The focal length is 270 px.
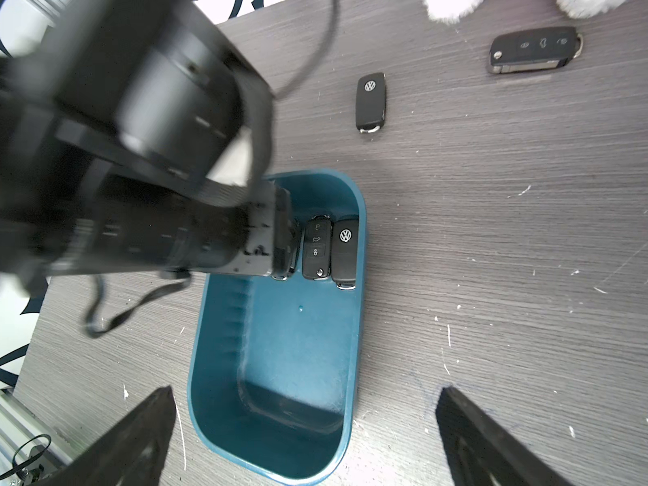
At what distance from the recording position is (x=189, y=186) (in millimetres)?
114

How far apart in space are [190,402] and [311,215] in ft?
0.712

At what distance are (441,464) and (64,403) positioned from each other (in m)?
0.583

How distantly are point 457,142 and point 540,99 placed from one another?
7.5 cm

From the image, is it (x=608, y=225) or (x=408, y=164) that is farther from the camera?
(x=408, y=164)

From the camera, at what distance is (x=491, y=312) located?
0.780ft

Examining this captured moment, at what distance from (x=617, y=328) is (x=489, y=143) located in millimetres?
170

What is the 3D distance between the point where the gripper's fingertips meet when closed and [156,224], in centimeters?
10.6

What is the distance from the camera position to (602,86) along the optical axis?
0.805 ft

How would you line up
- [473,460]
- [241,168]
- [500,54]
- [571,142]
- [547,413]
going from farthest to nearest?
[500,54] → [571,142] → [547,413] → [241,168] → [473,460]

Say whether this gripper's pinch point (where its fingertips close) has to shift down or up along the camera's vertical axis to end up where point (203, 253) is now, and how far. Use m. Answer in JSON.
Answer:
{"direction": "up", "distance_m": 0.045}

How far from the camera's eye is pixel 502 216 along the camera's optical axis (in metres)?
0.252

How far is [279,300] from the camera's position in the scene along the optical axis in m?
0.316

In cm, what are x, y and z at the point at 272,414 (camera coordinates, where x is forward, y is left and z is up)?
(28.6, 5.5, -17.0)

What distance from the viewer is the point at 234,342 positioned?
0.311m

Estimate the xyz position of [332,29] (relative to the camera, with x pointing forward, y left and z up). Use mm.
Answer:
(395, -12, 287)

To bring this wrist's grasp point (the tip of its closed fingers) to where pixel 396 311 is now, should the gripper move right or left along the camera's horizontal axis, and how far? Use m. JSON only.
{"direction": "right", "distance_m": 0.073}

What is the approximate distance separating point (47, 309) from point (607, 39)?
3.015ft

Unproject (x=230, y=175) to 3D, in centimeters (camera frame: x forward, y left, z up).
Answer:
(12.2, 4.3, 2.9)

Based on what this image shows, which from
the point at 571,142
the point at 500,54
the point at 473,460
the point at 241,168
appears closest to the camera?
the point at 473,460

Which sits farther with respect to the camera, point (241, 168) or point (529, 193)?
point (529, 193)

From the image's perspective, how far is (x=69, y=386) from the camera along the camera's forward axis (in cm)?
44.8

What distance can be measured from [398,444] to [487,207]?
0.214 metres

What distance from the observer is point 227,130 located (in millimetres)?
110

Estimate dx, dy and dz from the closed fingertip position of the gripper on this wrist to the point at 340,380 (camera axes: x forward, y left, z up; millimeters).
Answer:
(175, -19, -76)

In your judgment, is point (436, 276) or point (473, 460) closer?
point (473, 460)

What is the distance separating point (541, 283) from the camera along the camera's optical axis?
0.229 meters
